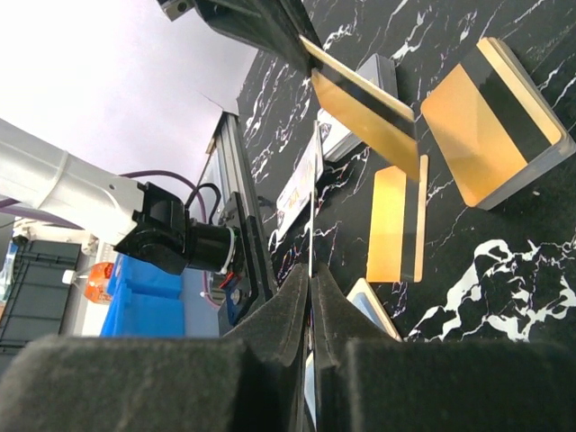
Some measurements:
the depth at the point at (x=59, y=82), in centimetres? Its depth is about 65.3 centimetres.
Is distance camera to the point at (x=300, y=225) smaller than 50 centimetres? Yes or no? Yes
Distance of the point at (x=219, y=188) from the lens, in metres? I'd say 0.686 metres.
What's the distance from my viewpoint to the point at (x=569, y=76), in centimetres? Depth: 18.2 centimetres.
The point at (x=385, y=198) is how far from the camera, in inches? Estimated at 11.2 inches.
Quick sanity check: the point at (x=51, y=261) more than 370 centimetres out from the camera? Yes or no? No
